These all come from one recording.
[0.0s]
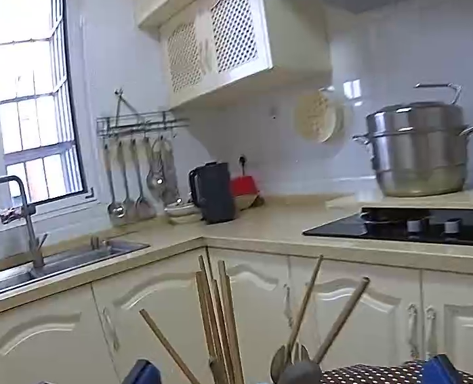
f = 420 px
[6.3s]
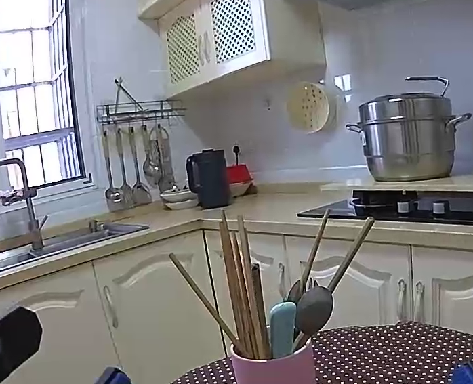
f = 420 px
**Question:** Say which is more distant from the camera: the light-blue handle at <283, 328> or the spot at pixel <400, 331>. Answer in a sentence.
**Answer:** It would be the spot at pixel <400, 331>.

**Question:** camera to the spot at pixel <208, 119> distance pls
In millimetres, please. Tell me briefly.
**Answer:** Maybe 2224 millimetres.

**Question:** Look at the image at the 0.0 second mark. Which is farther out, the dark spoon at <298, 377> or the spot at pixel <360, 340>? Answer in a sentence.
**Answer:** I'd go with the spot at pixel <360, 340>.

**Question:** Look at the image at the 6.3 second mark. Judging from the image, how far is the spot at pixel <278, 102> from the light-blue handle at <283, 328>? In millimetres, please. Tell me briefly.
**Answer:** About 1674 millimetres apart.

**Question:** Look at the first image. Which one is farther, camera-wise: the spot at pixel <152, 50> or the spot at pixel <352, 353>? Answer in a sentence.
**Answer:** The farther one is the spot at pixel <152, 50>.

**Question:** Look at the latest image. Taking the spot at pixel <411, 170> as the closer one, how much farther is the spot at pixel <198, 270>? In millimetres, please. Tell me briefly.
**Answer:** About 402 millimetres further away.

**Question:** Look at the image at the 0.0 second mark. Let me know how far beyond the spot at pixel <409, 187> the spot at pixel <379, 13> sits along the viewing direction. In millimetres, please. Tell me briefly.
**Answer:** by 350 millimetres

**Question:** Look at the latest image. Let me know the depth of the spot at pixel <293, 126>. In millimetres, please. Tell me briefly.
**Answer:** Close to 1874 millimetres.

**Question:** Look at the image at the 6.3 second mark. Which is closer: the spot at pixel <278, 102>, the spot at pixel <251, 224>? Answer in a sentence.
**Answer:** The spot at pixel <251, 224> is closest.

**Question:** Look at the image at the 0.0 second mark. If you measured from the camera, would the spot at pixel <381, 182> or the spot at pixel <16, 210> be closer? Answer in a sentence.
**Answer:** That's the spot at pixel <381, 182>.

